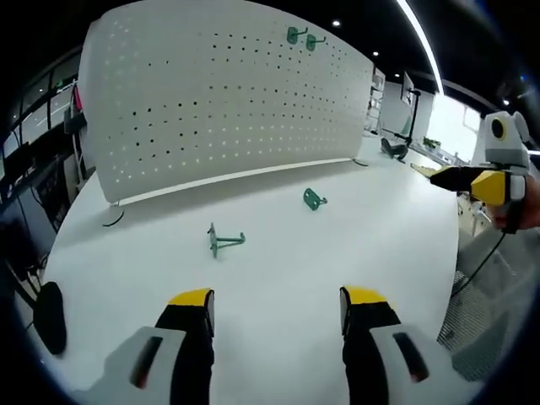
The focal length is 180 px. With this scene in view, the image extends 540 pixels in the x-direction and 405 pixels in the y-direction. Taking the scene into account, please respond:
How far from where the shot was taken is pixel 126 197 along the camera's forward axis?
239 millimetres

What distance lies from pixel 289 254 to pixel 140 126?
290mm

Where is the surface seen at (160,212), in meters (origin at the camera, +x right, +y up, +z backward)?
(-0.178, -0.008, -0.239)

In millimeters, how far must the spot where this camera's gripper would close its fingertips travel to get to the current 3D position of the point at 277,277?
55

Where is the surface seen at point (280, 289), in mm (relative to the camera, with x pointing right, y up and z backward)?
(6, -82, -162)

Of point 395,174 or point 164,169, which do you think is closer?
point 164,169

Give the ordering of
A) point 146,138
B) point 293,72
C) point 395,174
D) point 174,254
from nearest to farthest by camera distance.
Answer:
point 174,254 < point 146,138 < point 293,72 < point 395,174

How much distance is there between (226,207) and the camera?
0.876 feet

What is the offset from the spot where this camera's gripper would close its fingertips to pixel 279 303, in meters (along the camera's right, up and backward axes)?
(0.007, -0.039, -0.025)

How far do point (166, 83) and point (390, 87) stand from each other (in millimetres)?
6197

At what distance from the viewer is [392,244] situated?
0.743 ft

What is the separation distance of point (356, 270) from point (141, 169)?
353mm

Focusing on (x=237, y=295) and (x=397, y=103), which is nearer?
(x=237, y=295)

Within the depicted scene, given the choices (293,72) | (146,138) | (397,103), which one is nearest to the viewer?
(146,138)

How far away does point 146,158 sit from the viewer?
0.232 m

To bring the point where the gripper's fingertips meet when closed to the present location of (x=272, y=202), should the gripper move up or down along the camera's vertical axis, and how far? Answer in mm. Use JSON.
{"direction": "up", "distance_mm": 57}

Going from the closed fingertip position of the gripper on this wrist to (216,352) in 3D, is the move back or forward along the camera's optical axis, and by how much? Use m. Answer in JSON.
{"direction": "back", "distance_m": 0.022}

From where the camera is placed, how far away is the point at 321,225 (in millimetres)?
252

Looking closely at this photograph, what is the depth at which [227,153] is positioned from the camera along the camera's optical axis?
319 millimetres

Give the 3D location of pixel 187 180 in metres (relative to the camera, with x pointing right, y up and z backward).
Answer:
(-0.160, 0.048, -0.300)

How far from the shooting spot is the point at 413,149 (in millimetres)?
2180

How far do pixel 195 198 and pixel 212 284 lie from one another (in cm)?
16.8

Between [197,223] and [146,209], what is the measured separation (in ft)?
0.349

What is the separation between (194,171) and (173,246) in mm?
159

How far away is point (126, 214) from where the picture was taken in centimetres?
22.2

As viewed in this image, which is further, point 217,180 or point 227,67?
point 217,180

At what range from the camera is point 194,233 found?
0.703 feet
